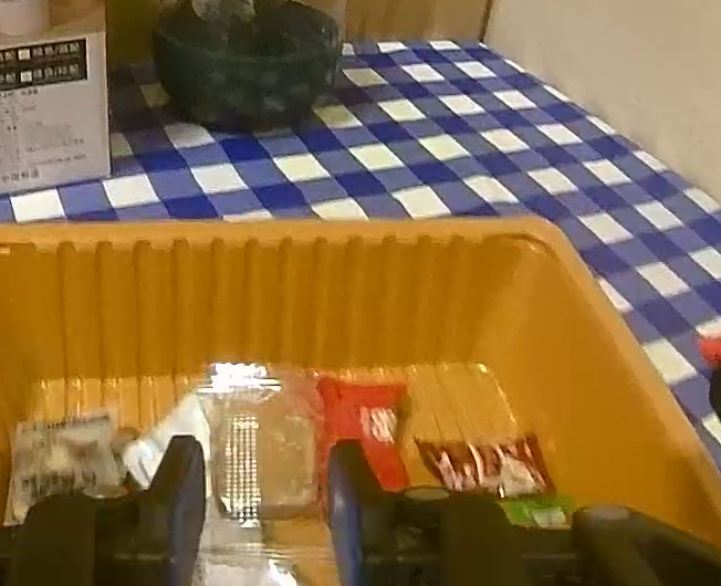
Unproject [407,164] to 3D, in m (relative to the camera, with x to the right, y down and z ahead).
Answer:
(0.031, -0.084, 0.536)

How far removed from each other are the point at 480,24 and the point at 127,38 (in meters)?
0.344

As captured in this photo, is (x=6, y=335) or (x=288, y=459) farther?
(x=6, y=335)

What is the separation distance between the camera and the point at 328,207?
1.572 ft

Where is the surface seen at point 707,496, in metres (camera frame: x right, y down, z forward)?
(0.120, 0.070, 0.260)

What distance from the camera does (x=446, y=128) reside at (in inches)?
22.98

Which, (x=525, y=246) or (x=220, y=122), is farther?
(x=220, y=122)

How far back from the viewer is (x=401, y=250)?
35.4 centimetres

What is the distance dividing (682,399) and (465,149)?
0.801 feet

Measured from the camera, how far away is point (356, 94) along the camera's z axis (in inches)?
23.80

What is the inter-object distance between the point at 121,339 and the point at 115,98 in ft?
0.865

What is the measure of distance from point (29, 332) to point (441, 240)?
181 mm

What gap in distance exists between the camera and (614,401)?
0.311m

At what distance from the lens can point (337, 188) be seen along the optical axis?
49.9cm

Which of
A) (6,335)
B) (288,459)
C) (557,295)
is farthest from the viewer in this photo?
(557,295)

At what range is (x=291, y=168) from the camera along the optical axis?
506 millimetres

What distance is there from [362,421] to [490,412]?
78mm

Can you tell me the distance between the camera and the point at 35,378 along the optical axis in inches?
13.07

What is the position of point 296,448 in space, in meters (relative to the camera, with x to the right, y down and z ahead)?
(-0.012, 0.030, 0.156)

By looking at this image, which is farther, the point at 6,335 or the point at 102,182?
the point at 102,182

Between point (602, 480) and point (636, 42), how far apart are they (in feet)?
1.365

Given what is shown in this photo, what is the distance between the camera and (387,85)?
627 millimetres

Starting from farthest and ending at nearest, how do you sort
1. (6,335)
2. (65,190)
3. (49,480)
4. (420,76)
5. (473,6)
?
(473,6) > (420,76) > (65,190) > (6,335) > (49,480)
